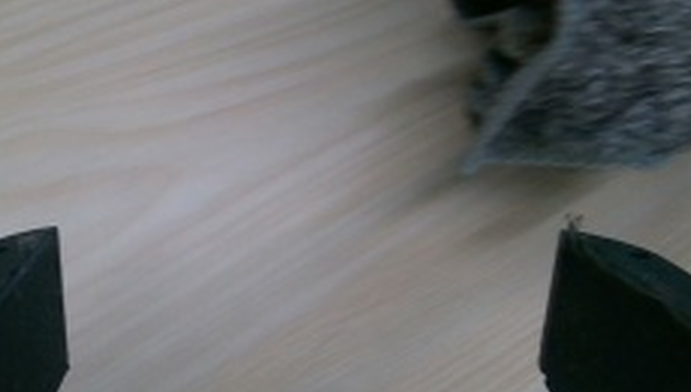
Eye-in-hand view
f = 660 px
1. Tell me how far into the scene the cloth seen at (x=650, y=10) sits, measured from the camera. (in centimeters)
Estimated at 15.6cm.
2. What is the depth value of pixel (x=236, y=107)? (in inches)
The depth is 7.5in.
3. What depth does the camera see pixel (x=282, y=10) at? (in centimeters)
22.0cm.
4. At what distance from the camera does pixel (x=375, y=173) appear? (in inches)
Somewhere near 7.5in.
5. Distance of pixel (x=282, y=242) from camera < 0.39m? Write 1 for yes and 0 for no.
1
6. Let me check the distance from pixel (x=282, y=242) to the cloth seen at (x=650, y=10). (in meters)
About 0.098m.
